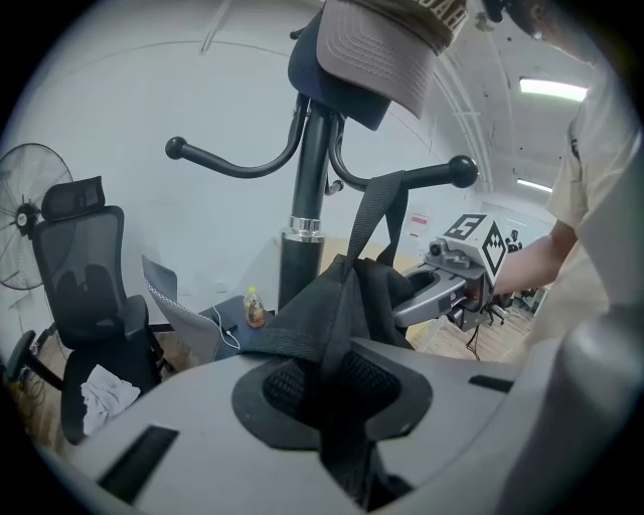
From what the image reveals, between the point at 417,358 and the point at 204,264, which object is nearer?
the point at 417,358

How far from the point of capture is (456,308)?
172 mm

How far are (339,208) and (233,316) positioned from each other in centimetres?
111.4

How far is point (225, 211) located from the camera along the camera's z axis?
858 mm

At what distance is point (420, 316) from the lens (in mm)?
152

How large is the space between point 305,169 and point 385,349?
0.160 metres

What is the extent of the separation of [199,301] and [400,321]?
1.305 m

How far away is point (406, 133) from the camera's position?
132.2cm

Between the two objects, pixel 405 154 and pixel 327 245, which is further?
pixel 405 154

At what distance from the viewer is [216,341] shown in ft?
1.209

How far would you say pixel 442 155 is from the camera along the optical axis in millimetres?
1782

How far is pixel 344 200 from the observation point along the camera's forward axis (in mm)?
1271

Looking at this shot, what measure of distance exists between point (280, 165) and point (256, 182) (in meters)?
0.953

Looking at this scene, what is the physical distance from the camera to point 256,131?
2.490ft

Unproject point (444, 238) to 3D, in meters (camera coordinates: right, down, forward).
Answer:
(0.175, -0.030, 0.185)

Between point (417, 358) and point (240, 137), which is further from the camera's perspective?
point (240, 137)

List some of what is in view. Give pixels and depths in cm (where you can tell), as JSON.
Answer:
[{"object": "black mesh office chair", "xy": [86, 292]}, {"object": "black metal coat rack", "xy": [305, 191], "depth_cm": 14.0}, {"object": "grey peaked cap", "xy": [377, 50]}]

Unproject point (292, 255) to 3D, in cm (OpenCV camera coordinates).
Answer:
(-3.2, -0.3, 15.5)
